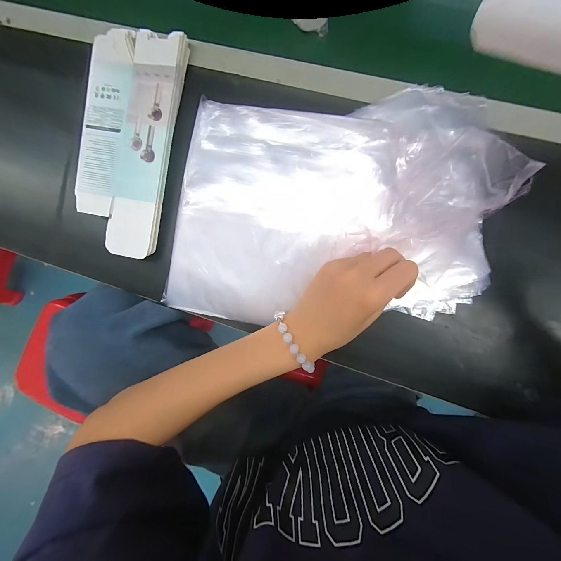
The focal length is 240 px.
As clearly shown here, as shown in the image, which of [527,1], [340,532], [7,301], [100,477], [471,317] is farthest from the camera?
[7,301]

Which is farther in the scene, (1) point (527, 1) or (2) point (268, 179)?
(2) point (268, 179)

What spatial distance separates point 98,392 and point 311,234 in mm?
275

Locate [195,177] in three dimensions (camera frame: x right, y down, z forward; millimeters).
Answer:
(-102, -123, 288)

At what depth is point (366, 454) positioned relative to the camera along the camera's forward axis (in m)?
0.274

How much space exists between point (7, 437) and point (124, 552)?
68.23 inches

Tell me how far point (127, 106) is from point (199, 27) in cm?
64.3

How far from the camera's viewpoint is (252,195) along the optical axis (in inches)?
10.70

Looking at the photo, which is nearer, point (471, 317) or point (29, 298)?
point (471, 317)

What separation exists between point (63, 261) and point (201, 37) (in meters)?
0.781

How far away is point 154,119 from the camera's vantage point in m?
0.294

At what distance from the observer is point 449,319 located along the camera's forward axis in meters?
0.282

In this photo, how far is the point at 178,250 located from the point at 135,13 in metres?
0.682

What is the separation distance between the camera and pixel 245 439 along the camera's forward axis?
35.2 centimetres

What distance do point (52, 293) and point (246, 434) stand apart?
1320mm

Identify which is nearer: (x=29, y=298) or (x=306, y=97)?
(x=306, y=97)

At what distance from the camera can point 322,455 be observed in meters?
0.278

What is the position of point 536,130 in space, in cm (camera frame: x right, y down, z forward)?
(25.9, -15.2, 24.5)

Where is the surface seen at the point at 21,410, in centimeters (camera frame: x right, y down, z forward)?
(-128.7, 64.6, 120.3)

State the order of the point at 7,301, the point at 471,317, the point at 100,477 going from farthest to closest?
the point at 7,301 → the point at 471,317 → the point at 100,477

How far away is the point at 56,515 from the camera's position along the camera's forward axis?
0.572ft

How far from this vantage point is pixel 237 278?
0.957 ft

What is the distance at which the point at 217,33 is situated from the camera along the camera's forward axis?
719 mm
